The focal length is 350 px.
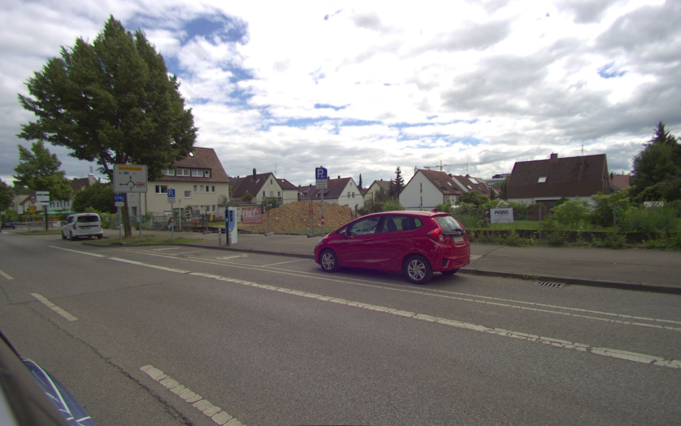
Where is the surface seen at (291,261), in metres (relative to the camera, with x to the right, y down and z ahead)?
(-1.37, 1.50, 10.95)

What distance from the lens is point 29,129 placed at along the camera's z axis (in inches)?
752

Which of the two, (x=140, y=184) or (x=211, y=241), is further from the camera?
(x=140, y=184)

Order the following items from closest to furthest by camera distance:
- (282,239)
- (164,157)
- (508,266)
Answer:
1. (508,266)
2. (282,239)
3. (164,157)

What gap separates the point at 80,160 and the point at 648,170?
288 ft

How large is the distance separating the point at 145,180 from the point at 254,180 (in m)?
52.3

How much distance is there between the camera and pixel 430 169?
3045 inches

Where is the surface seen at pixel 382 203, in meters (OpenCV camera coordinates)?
(10.24, -1.75, 75.79)

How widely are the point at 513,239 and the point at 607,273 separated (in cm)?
494

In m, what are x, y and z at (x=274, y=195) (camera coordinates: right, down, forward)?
(-12.07, -3.24, 70.05)

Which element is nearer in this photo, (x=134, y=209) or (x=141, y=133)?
(x=141, y=133)

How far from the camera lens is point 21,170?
3536 centimetres

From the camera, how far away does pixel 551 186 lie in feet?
156

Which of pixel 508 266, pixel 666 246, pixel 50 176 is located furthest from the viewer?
pixel 50 176

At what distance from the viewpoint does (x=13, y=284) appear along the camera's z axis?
322 inches

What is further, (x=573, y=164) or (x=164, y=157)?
(x=573, y=164)

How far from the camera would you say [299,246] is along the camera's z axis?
47.0ft

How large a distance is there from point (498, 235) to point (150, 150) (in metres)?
18.7

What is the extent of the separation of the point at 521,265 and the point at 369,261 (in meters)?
3.60

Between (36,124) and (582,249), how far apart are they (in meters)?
25.9

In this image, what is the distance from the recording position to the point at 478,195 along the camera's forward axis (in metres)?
66.4

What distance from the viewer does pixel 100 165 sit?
21134 millimetres

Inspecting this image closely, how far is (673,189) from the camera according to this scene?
45.7 meters
